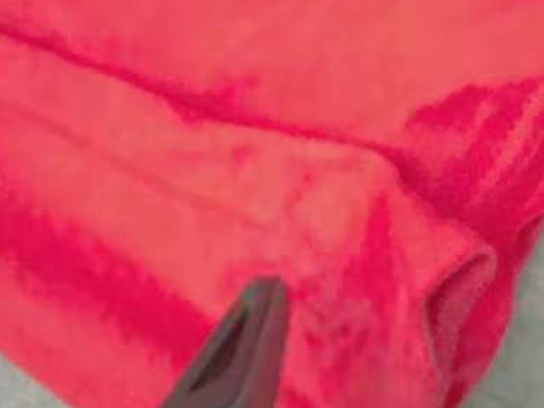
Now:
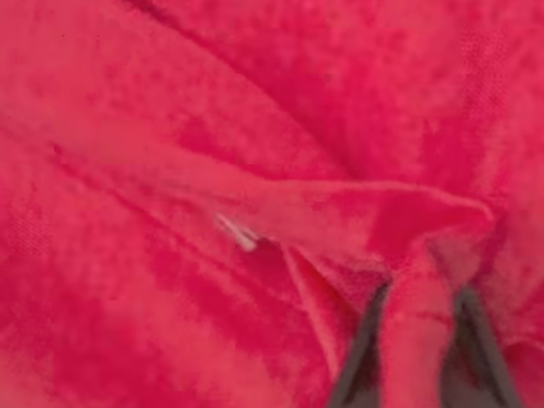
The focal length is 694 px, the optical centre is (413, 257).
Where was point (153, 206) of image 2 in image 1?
[83, 127]
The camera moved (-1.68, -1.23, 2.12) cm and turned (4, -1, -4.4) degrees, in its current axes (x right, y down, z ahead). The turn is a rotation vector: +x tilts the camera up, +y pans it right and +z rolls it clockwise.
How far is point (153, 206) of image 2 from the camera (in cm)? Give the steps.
Match in image 1: (83, 127)
Lens distortion: small
Corrected for the turn = (83, 127) rotated by (-4, 1, 4.4) degrees = (110, 153)
Shift in y = 153 − 206 = -53 px
Pixels from centre = 153 − 257 = -104 px
Depth = (focal length × move down − pixels from centre × move ahead) / shift = (694 × (-1.23) − (-104) × 2.12) / (-53) = (-853.62 − (-220.48)) / (-53) = -633.14 / (-53) = 11.9 cm
